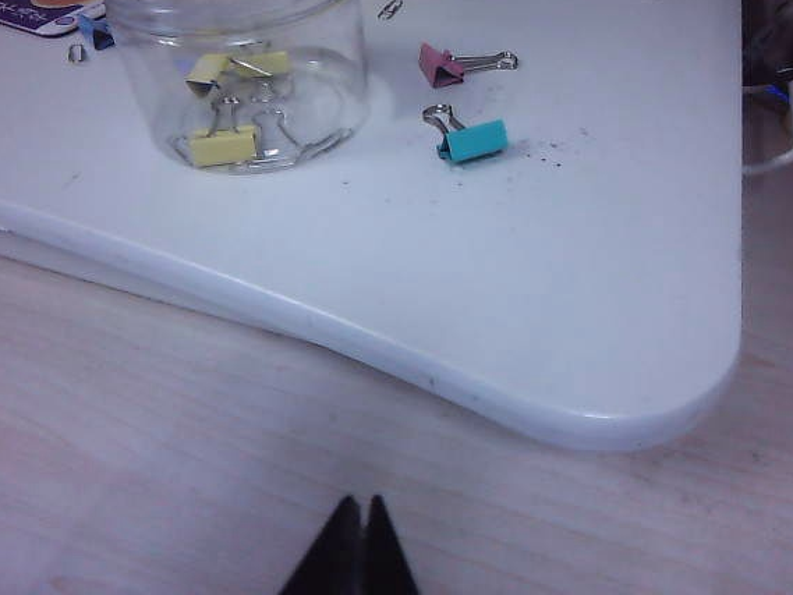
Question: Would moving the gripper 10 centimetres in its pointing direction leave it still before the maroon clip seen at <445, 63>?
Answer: yes

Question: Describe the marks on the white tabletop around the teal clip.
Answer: Small dark specks and smudges are scattered on the white surface near the clip.

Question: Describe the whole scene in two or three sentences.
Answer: A white tabletop with a rounded corner holds a clear container and several colourful binder clips, some inside the container and some loose beside it. Below the table edge is a pale, wood-look surface, and the dark tips of a gripper show at the bottom of the view. Part of a purple item sits at the top left, and a pale cable is visible at the right.

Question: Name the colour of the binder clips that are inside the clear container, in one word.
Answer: Yellow

